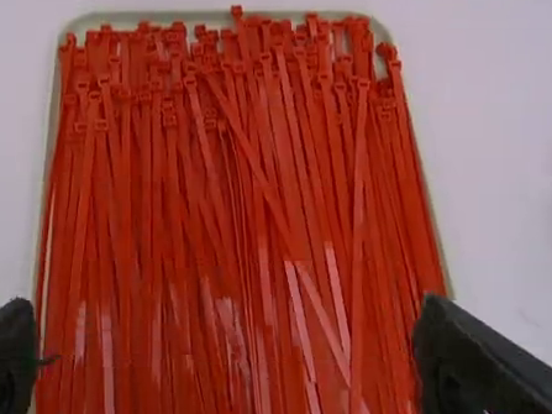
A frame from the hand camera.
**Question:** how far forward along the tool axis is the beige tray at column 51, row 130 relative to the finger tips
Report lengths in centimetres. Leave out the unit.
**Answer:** 23.7

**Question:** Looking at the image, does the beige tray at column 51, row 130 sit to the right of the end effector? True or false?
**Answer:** False

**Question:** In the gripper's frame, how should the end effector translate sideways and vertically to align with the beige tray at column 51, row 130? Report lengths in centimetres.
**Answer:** 12.1 to the left and 6.5 down

